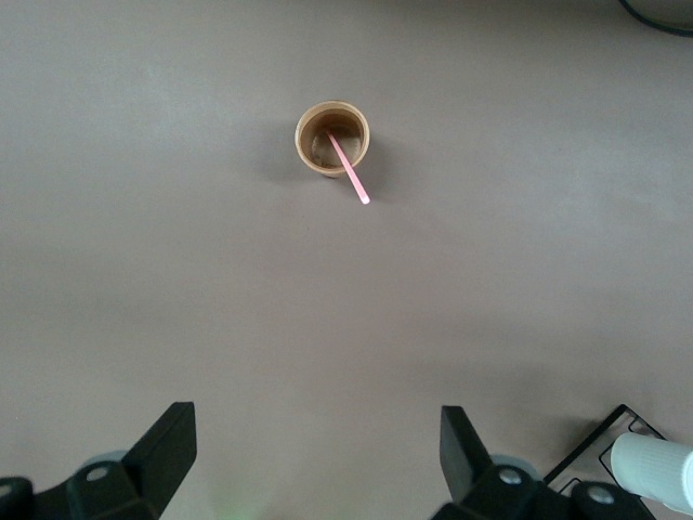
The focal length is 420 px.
Approach-axis distance from fingertips to the tan cup, please. Use mm.

385

What move in the plane normal to the approach direction makes the tool tip face the tan cup head-on, in mm? Use signs: + is right and up.

4, 195

